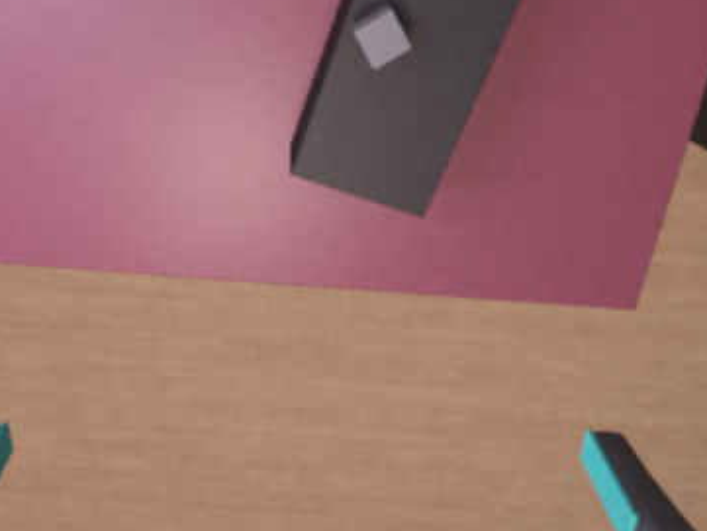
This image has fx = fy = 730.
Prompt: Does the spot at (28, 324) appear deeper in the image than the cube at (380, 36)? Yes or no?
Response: yes

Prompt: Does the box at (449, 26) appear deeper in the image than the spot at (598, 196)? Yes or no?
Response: no

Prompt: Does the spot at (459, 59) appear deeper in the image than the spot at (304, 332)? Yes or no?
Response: no

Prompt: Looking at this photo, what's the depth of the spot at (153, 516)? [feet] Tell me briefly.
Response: The spot at (153, 516) has a depth from the camera of 5.4 feet.

